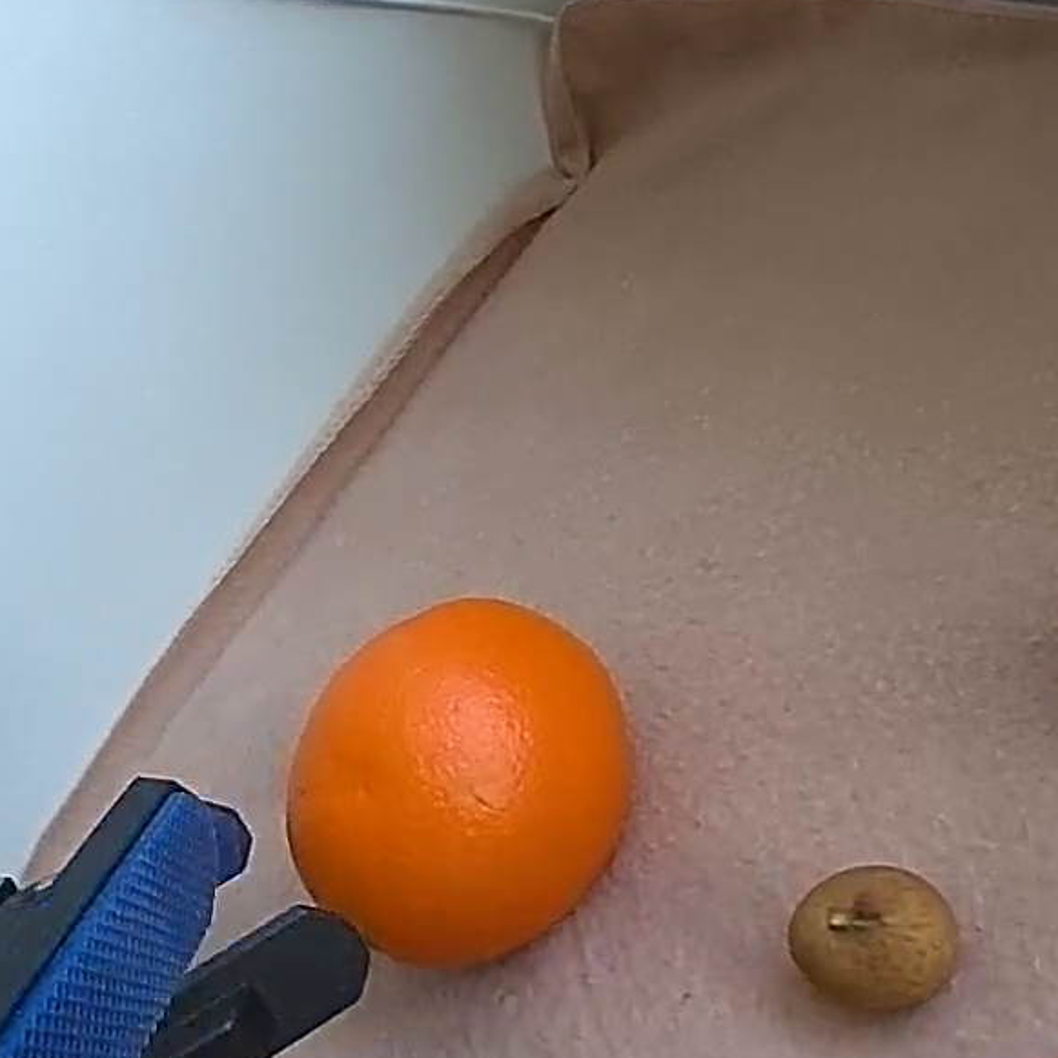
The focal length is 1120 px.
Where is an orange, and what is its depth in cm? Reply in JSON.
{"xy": [468, 763], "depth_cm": 19.4}
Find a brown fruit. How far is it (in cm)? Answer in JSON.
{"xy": [873, 935], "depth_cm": 16.4}
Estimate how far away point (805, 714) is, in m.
0.215
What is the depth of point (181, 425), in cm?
31.3
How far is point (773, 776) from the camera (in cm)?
21.0
